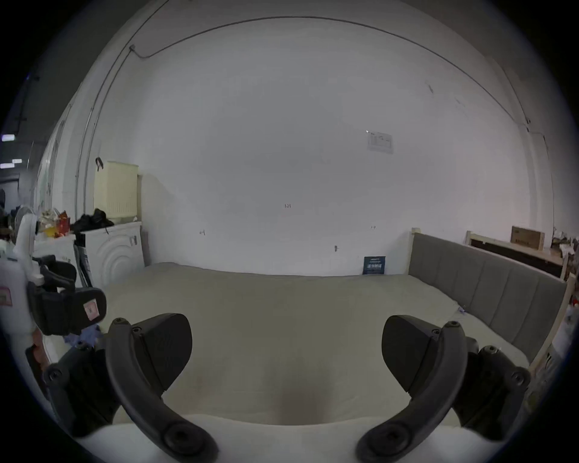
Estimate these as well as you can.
Identify whichever of the spot at x=403, y=171 and the spot at x=159, y=256 lies farther from the camera.
(A) the spot at x=159, y=256 (B) the spot at x=403, y=171
(A) the spot at x=159, y=256
Is the spot at x=349, y=99 at less than 78 centimeters from the camera?
(A) Yes (B) No
(B) No
I'd like the distance from the camera to the spot at x=304, y=250.
(A) 117 centimeters (B) 62 centimeters
(A) 117 centimeters
Is the spot at x=367, y=211 less than 220 centimeters out from the lens?
(A) No (B) Yes
(B) Yes
Estimate the camera's range to the spot at x=425, y=131.
(A) 161 centimeters (B) 100 centimeters
(B) 100 centimeters
